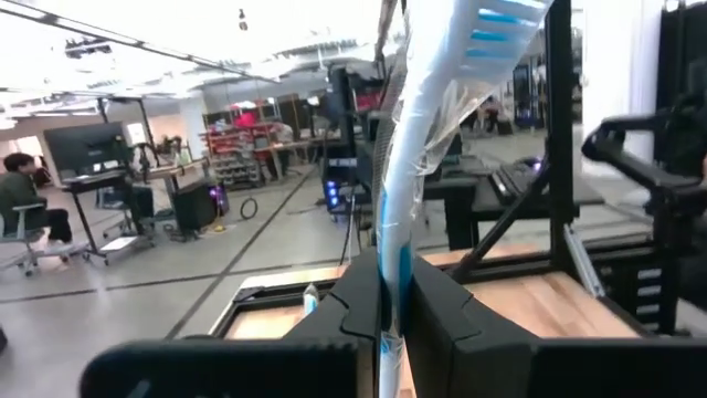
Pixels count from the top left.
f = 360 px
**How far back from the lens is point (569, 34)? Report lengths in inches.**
25

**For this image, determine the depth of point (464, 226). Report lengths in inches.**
47

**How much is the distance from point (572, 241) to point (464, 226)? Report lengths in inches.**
18

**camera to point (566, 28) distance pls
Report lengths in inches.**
25

